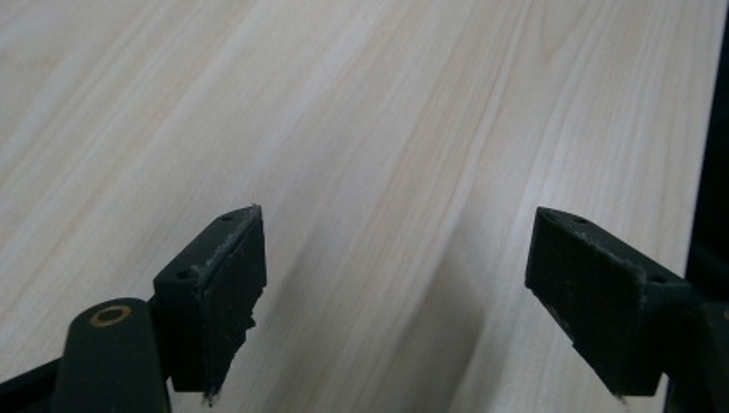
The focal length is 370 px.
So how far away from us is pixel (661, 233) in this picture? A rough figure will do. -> 0.13 m
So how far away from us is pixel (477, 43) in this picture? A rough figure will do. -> 0.15 m
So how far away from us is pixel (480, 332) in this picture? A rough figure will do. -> 0.12 m
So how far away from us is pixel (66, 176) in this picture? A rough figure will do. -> 0.13 m
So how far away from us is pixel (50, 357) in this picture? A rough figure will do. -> 0.11 m
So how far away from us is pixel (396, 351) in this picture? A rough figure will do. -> 0.11 m
